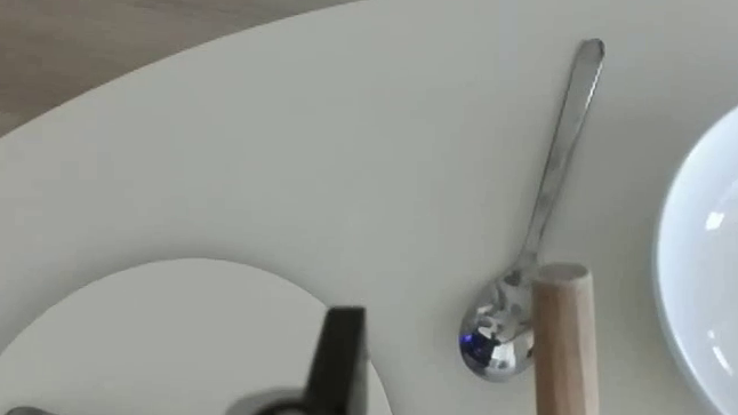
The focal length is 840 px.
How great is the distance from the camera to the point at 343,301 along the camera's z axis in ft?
1.313

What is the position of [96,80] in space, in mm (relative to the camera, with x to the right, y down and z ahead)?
(-408, -190, 1310)

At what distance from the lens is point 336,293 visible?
1.319ft

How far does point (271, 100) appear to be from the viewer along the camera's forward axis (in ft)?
1.461

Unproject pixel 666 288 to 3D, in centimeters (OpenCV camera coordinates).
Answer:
(12.0, 3.3, 32.9)

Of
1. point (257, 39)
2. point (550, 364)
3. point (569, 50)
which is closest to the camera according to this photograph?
point (550, 364)

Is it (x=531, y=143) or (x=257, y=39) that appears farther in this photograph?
(x=257, y=39)

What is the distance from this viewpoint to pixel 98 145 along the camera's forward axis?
1.481 feet

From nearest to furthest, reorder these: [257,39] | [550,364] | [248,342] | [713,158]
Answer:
[550,364] < [713,158] < [248,342] < [257,39]

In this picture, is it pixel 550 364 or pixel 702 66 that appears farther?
pixel 702 66

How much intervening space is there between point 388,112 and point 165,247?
0.131 metres

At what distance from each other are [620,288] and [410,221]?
0.345ft

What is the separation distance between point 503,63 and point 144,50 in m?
0.989

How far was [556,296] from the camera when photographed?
0.164 meters

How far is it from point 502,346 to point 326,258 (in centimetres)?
10.2

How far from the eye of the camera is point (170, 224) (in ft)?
1.407

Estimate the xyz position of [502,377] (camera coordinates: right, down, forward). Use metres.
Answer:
(0.058, 0.073, 0.355)

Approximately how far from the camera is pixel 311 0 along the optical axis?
1.305 meters

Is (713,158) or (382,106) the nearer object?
(713,158)

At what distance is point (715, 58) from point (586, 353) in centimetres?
29.8

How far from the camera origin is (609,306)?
378 mm

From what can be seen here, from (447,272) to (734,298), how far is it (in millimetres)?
130

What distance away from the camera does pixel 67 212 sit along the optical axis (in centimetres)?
44.1
